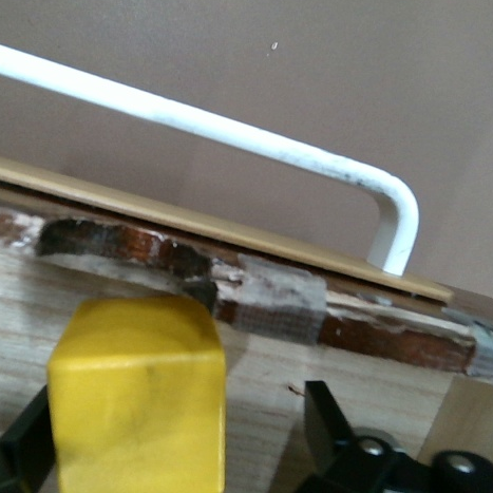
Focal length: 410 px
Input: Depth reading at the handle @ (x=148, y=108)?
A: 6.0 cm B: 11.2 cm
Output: B: 11.2 cm
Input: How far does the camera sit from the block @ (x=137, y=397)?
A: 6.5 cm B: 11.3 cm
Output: B: 11.3 cm
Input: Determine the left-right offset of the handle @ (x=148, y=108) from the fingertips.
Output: Left: 0.8 cm.
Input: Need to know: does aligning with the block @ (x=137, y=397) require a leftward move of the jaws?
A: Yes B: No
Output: A: Yes
